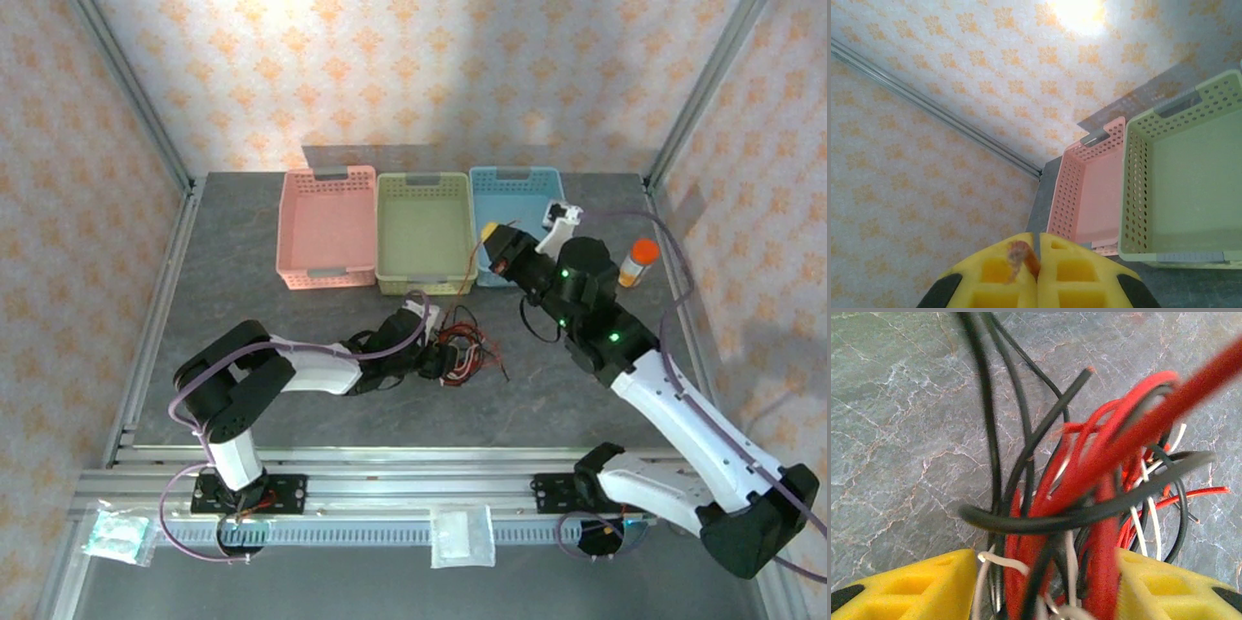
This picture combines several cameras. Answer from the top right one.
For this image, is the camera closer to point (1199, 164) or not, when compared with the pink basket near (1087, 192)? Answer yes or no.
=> Yes
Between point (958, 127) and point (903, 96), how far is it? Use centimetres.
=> About 19.1 centimetres.
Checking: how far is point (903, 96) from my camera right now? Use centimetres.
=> Around 79.4 centimetres.
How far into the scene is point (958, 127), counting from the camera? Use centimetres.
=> Its depth is about 86.0 centimetres.
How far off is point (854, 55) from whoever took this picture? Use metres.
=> The camera is 0.731 metres from point (854, 55).
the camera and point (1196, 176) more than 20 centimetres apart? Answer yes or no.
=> Yes
